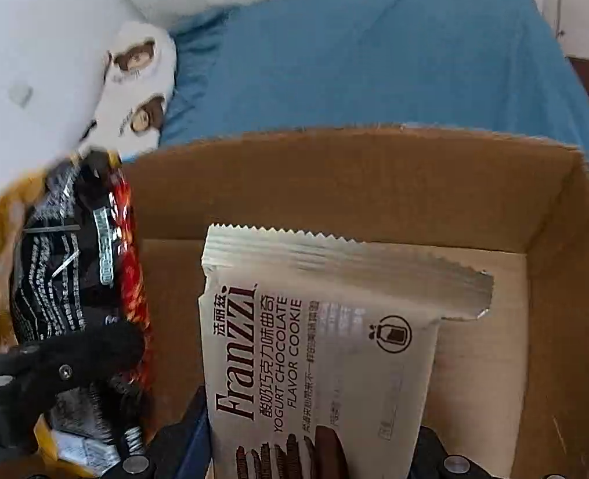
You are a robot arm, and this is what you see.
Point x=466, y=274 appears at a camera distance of 7.2 cm.
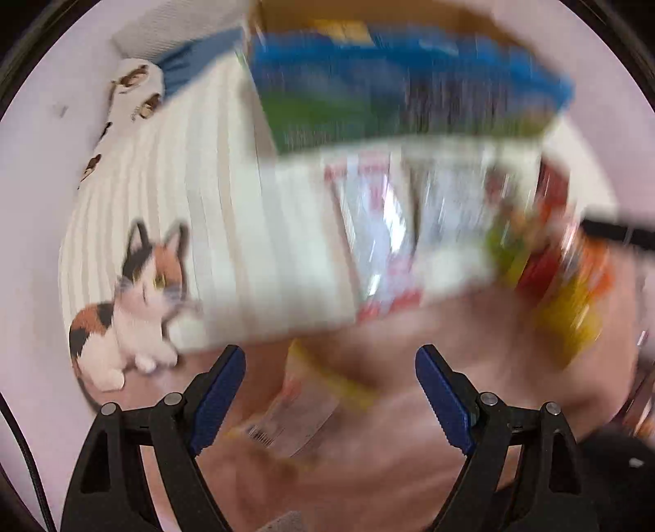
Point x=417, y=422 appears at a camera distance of 19.2 cm.
